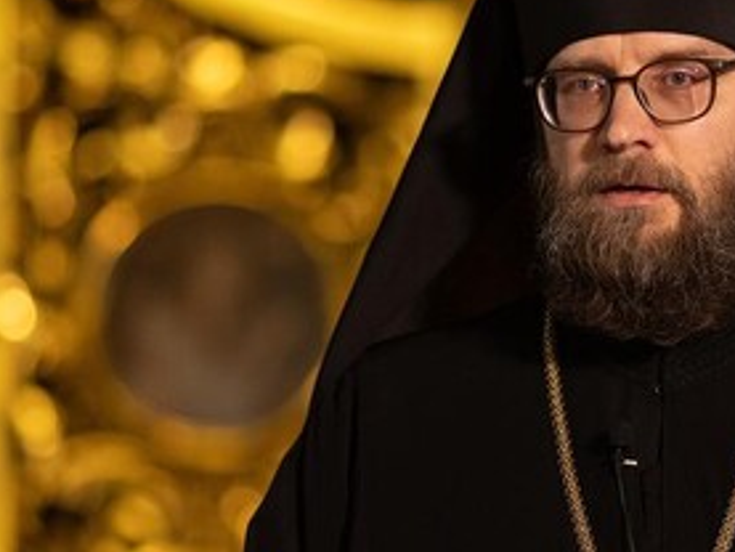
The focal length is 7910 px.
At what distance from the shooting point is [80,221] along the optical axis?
14192 mm

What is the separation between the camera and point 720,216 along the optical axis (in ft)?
25.4

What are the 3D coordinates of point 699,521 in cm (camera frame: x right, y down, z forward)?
(33, 25, 796)

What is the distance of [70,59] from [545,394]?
20.4 ft

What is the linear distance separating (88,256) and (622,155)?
21.6 ft

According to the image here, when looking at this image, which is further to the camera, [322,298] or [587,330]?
[322,298]

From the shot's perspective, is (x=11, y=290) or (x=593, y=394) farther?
(x=11, y=290)

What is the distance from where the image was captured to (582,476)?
801cm

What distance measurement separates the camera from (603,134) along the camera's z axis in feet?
25.1

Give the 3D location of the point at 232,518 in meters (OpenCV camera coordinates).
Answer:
(-0.24, 0.43, 14.16)

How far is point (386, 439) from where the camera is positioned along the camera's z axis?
8.01 meters

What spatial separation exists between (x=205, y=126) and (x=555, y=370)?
20.4 ft

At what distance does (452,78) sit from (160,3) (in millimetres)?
6190

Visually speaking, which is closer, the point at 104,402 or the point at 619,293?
the point at 619,293

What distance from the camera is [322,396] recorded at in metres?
8.07

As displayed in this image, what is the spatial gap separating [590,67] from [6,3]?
6.56m

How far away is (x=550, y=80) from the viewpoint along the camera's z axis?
25.4ft

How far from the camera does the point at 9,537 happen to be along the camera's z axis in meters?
14.0

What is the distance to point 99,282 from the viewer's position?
46.5 feet

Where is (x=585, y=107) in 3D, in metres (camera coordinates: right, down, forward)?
(0.21, -0.16, 7.70)

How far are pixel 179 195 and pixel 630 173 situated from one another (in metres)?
6.64
